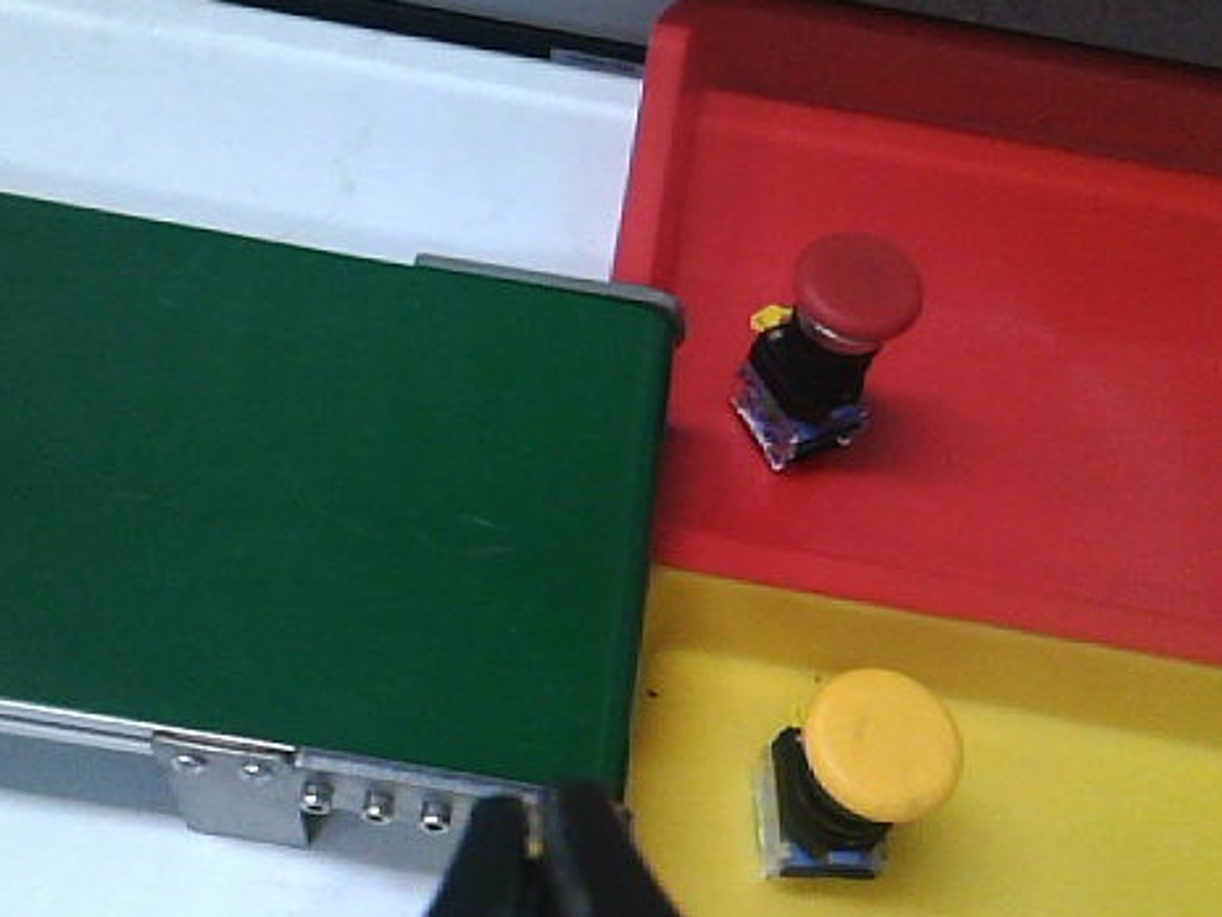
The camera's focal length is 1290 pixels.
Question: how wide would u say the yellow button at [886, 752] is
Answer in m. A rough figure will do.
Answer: 0.04

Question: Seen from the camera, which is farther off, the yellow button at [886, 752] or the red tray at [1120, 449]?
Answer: red tray

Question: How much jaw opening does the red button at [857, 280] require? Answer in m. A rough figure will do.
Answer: 0.04

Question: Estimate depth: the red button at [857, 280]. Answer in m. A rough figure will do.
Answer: 0.37

